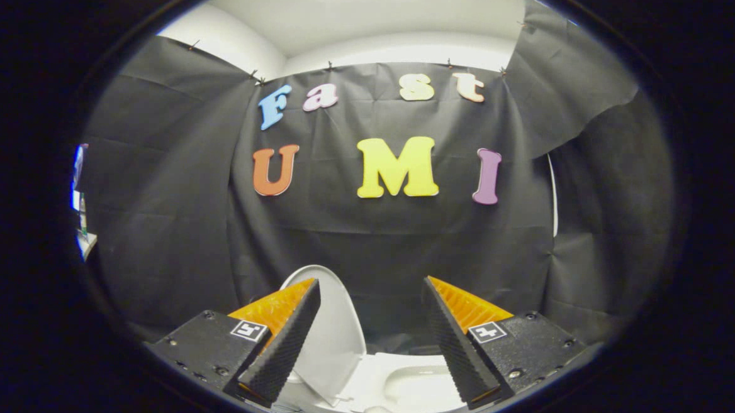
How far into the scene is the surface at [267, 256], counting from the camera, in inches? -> 42.8 inches
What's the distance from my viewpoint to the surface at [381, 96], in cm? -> 100.0 centimeters
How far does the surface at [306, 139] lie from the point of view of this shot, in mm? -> 1080 millimeters
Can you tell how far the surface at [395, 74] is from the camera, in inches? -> 38.7 inches
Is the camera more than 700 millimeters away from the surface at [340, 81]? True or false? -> True
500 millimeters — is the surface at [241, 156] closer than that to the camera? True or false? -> False
